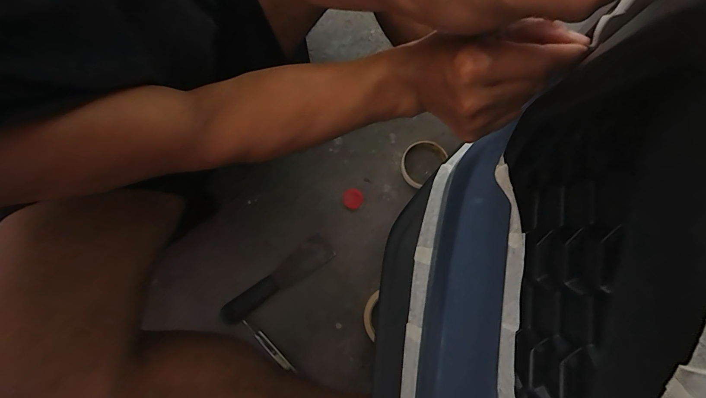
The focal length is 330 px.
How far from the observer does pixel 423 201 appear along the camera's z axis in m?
0.391

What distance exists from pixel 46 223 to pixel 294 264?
0.309 meters

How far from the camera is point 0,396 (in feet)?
0.919

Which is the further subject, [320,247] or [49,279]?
[320,247]

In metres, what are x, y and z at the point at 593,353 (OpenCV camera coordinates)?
(0.153, 0.098, 0.209)

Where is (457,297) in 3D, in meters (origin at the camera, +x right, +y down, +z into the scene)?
(0.094, 0.088, 0.294)

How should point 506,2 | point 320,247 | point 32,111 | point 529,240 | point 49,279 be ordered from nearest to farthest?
1. point 506,2
2. point 32,111
3. point 529,240
4. point 49,279
5. point 320,247

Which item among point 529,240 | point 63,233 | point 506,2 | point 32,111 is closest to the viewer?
point 506,2

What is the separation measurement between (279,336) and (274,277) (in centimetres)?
9.1

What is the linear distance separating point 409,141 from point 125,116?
43.8cm

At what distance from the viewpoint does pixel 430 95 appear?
0.876 feet

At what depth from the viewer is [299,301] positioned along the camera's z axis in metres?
0.520

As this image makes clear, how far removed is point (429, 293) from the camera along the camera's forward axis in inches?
12.94

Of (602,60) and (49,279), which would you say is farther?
(49,279)

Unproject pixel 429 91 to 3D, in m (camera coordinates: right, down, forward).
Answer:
(0.062, -0.086, 0.264)

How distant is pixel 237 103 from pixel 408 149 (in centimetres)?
34.0

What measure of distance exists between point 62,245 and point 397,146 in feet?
1.565

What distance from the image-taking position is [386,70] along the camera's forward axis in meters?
0.278

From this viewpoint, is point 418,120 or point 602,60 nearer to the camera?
point 602,60

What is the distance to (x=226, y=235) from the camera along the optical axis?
562 millimetres

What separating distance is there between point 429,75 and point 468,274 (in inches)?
6.93

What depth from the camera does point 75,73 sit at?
211 millimetres

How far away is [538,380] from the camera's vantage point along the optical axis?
0.798ft
